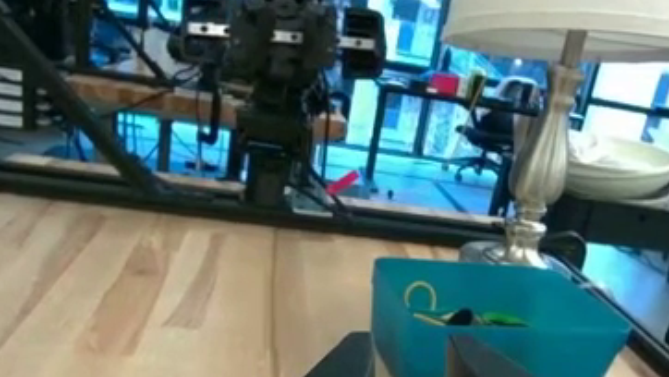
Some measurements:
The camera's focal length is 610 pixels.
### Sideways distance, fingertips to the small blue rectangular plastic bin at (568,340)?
Right: 13.7 centimeters.

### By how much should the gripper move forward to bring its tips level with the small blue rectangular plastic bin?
Around 29.7 centimeters.

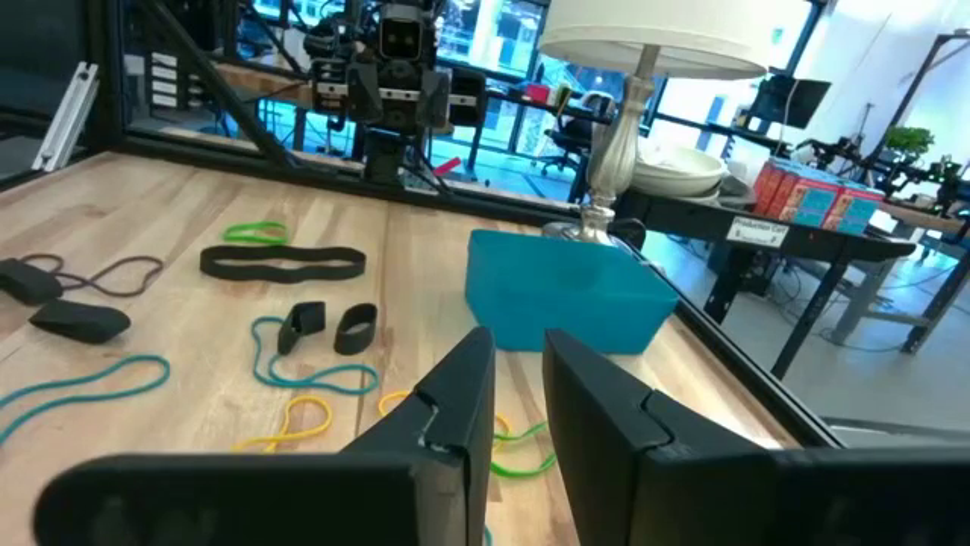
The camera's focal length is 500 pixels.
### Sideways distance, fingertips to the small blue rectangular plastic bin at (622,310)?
Right: 11.4 centimeters.

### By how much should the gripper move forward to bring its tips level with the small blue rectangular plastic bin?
Around 30.5 centimeters.

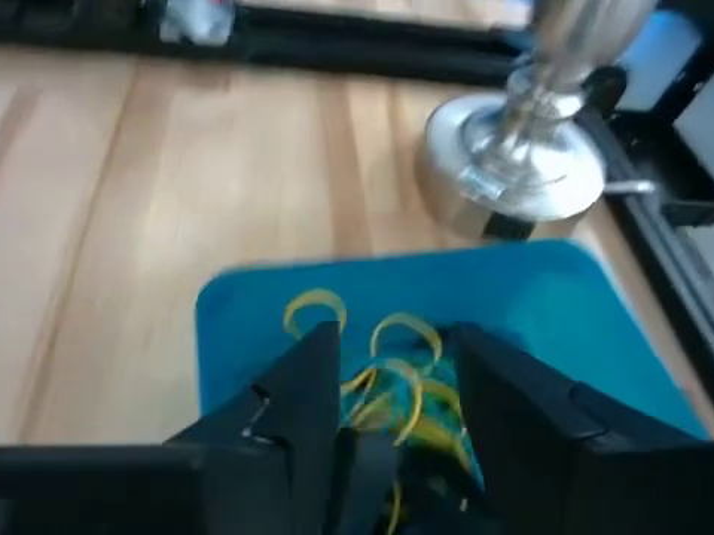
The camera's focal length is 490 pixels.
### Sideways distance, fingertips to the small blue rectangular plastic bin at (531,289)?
Right: 7.8 centimeters.

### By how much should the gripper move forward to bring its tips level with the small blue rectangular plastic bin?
Around 13.7 centimeters.

